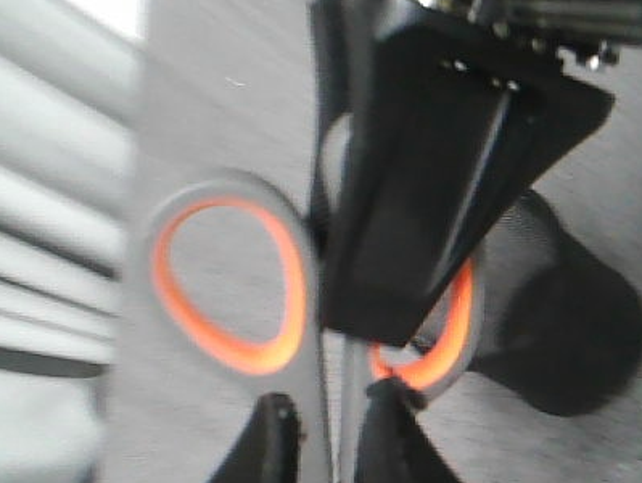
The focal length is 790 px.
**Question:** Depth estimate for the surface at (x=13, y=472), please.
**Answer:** 62.3 cm

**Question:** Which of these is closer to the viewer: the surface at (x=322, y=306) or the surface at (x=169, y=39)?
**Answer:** The surface at (x=322, y=306)

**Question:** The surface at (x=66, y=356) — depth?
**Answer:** 68.6 cm

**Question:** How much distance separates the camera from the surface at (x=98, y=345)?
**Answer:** 69.8 cm

